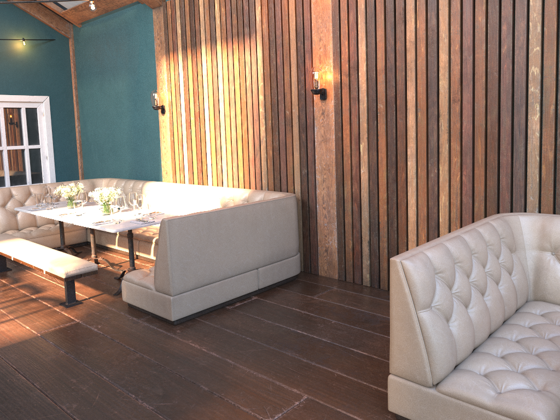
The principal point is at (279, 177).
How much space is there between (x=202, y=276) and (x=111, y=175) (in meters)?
4.50

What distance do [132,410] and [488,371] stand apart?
6.23 ft

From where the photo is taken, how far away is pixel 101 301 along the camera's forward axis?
14.6 feet

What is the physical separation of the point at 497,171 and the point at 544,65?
2.71 feet

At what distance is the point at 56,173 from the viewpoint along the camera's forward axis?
825 centimetres

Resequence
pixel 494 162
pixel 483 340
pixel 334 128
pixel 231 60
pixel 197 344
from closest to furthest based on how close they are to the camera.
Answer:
pixel 483 340, pixel 197 344, pixel 494 162, pixel 334 128, pixel 231 60

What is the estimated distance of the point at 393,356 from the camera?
8.04ft

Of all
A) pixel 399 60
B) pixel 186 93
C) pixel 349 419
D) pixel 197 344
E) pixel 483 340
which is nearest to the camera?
pixel 349 419

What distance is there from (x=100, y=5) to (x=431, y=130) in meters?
5.48

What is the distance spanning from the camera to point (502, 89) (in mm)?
3618

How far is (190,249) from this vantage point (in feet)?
12.7

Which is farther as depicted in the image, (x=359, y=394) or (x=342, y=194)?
(x=342, y=194)

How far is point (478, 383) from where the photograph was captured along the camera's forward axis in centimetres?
224

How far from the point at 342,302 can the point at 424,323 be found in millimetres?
1923

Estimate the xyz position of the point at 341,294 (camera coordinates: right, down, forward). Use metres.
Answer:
(0.56, 1.07, 4.41)

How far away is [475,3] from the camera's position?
3.69 metres

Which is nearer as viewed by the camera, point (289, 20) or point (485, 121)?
point (485, 121)

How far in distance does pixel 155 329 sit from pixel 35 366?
86cm

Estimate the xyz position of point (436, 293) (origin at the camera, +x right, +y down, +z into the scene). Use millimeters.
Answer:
(789, 584, 2437)

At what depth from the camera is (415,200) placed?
418 centimetres

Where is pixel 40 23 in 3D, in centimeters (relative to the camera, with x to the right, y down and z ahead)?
(-394, -253, 797)

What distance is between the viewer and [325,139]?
4796mm

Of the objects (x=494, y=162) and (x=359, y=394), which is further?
(x=494, y=162)
